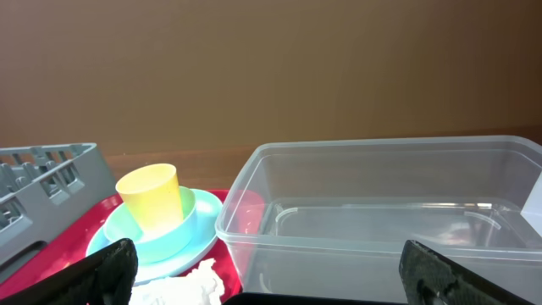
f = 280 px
**Question:** Using the blue plate near (164, 268) as the anchor, which vertical direction in the image is the cup near (147, 187)? Answer up or down.
**Answer:** up

**Question:** Is the gripper to the right or left of the blue plate near (164, 268) in the image?
**Answer:** right

**Question:** Which side of the image should the cup near (147, 187) move toward to become horizontally centred?
**Answer:** right

**Question:** Would the fingertips undershoot the level of the blue plate near (164, 268) were the gripper moved 400 mm forward along its axis? Answer yes or no.
**Answer:** no

